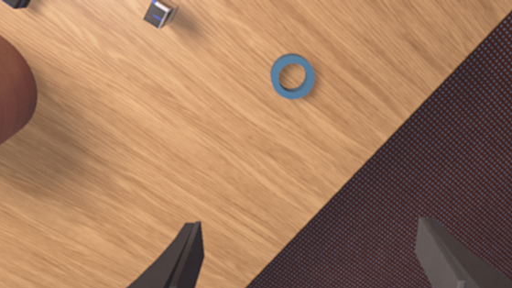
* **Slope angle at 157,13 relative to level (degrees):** 0°
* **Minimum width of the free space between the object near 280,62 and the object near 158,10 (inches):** 4 inches
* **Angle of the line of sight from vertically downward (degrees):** 21°
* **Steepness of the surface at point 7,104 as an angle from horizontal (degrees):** 88°
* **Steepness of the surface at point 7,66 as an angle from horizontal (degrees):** 88°
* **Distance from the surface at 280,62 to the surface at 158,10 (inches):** 5 inches
